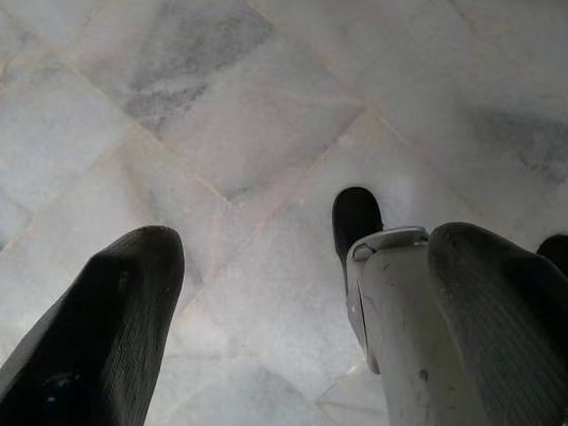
Checking: how far is the pale tiled floor located at [196, 117] from my camera right now, in cm? Roughly is fine. Format: JSON
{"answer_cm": 67}

How far off is the point at [208, 59] from whoever took this picture, in cm? Roughly is fine. Format: JSON
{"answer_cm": 66}

Give me the depth of the point at [258, 256]. (Unit: cm) Roughly is fine. Format: JSON
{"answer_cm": 67}

In this picture, how far from the camera is the point at [206, 0], in cm? Roughly is fine. Format: JSON
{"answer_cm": 66}

Camera distance of the point at [324, 13], in cm? Roughly is fine. Format: JSON
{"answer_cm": 65}

camera to the point at [202, 319] distance pls
(Unit: cm) Roughly is fine. Format: JSON
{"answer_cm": 68}

Work out how far the point at [255, 300] is from the camera's viewpoint. (Unit: cm) Roughly is fine. Format: JSON
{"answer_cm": 67}

